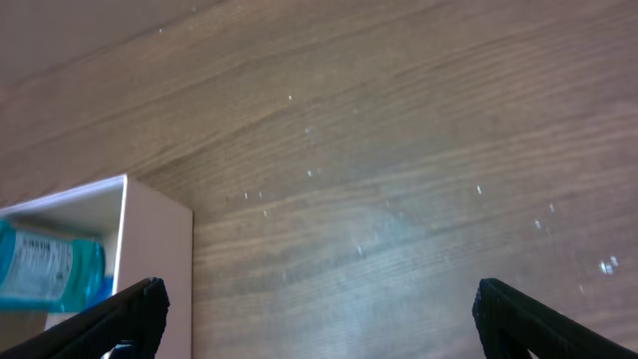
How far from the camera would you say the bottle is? about 0.314 m
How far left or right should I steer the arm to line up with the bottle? 0.260 m left
